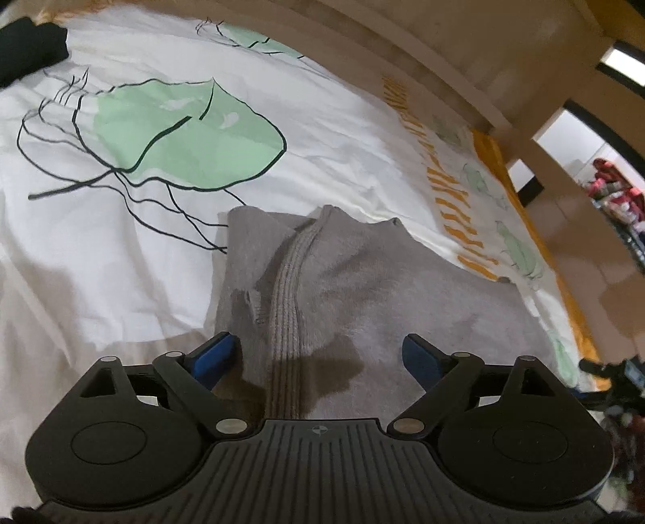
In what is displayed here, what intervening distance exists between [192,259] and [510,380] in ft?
0.57

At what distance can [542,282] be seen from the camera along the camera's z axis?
1.805ft

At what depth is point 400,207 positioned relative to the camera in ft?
1.22

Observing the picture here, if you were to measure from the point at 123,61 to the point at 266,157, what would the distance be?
258mm

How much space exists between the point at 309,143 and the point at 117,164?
226 millimetres

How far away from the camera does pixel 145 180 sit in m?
0.18

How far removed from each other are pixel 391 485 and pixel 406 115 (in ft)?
2.75

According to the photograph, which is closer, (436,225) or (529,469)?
(529,469)

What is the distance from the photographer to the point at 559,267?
30.42 inches

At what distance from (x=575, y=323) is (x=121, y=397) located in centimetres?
81.7

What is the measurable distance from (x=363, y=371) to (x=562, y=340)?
1.776ft

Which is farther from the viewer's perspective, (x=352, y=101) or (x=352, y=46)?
(x=352, y=46)

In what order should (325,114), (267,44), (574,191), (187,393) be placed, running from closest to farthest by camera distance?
(187,393)
(325,114)
(267,44)
(574,191)

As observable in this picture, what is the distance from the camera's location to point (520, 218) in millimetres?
740

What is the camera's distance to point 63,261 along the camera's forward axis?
125 mm

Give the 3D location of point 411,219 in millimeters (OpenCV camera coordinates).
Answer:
(112, -66, 365)

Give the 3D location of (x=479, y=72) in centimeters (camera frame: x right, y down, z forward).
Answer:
(63.0, -79.9, 89.2)

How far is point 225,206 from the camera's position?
0.706 ft

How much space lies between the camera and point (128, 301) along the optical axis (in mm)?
140

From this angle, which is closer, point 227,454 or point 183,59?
point 227,454

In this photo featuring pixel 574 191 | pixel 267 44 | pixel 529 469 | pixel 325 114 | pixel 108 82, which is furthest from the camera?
pixel 574 191

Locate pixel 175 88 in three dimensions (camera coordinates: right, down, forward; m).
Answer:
(-0.167, -0.212, 0.274)

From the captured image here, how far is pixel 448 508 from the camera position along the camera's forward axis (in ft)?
0.12
